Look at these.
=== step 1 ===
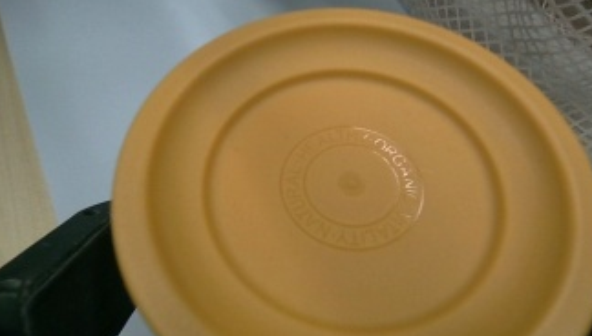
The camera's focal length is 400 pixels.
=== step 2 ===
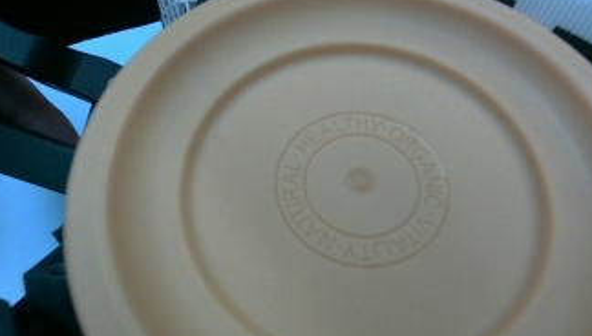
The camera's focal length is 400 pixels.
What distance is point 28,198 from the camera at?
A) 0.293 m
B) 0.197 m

A) 0.293 m

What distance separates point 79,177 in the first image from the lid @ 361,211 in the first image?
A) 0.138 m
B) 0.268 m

A) 0.138 m

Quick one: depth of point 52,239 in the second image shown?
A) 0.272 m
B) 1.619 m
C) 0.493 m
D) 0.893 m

A) 0.272 m

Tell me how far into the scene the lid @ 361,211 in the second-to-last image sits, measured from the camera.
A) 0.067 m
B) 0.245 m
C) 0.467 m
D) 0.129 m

A) 0.067 m

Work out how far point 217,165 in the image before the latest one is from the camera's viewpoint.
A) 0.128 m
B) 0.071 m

B) 0.071 m

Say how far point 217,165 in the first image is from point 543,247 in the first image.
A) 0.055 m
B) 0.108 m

A) 0.055 m

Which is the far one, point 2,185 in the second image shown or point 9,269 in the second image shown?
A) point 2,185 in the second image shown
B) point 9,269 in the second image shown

A) point 2,185 in the second image shown

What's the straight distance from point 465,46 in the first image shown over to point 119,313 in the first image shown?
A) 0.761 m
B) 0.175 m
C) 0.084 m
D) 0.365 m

C) 0.084 m

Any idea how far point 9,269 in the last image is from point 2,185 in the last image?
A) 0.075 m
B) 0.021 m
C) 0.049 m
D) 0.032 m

A) 0.075 m

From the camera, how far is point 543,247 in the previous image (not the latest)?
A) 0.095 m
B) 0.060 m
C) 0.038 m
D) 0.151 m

B) 0.060 m

